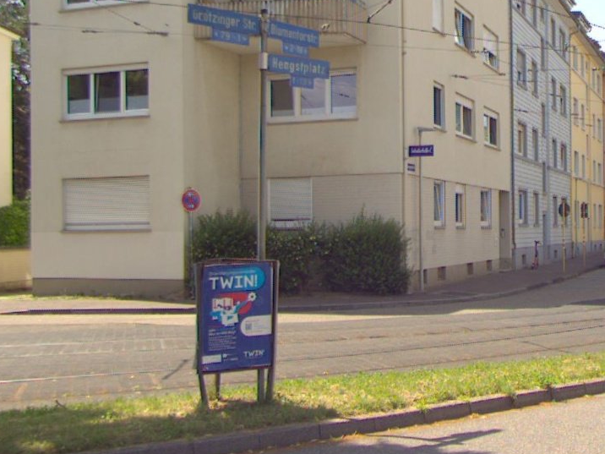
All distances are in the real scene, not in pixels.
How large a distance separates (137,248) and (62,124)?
4139 mm

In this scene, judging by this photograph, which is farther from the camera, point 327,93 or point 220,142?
point 327,93

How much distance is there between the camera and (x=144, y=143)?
77.8ft

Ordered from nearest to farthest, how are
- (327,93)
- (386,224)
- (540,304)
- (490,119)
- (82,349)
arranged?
1. (82,349)
2. (540,304)
3. (386,224)
4. (327,93)
5. (490,119)

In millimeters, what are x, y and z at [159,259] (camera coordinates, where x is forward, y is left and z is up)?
(23525, 3764, -843)

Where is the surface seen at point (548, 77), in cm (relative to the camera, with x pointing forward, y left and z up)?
(4358, -1332, 780)

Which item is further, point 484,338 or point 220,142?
point 220,142

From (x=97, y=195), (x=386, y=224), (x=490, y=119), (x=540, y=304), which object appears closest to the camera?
(x=540, y=304)

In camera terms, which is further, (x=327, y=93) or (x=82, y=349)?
(x=327, y=93)

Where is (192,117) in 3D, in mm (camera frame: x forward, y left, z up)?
(23782, 2939, 2887)

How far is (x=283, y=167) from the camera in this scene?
2490 centimetres

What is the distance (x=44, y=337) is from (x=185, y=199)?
9212 millimetres

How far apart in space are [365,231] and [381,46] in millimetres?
5058

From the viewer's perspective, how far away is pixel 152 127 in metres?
23.6

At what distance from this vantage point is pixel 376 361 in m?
11.3

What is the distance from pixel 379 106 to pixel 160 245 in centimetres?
703

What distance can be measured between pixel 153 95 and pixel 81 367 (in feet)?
43.3

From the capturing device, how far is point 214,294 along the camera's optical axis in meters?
7.09

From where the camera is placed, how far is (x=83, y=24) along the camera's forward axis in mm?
24648

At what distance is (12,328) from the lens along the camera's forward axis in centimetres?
1576

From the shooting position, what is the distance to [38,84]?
25.4 m

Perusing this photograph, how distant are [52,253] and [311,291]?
7679 mm

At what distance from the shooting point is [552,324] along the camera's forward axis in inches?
566
